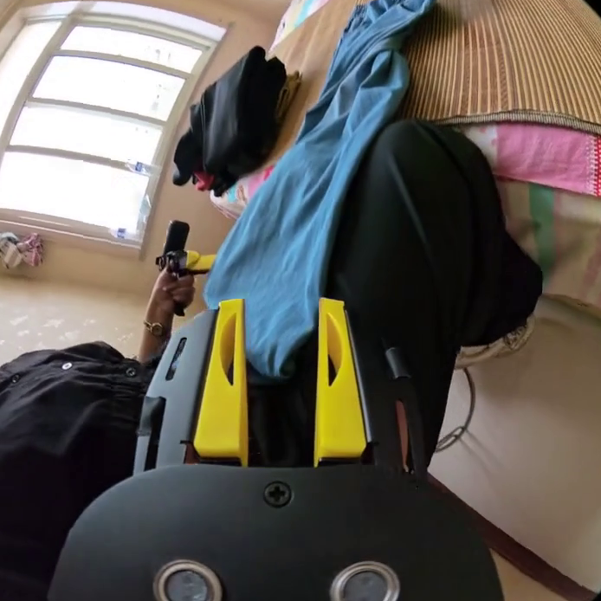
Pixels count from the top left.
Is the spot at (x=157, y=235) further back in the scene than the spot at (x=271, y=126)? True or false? True.
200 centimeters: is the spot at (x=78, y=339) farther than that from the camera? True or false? False.
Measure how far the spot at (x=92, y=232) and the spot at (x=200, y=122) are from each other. Approximately 133.8 centimeters.
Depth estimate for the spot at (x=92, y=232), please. Approximately 132.2 centimeters.
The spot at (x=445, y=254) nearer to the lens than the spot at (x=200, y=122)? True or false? True.
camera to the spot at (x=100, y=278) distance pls Approximately 137.6 centimeters.
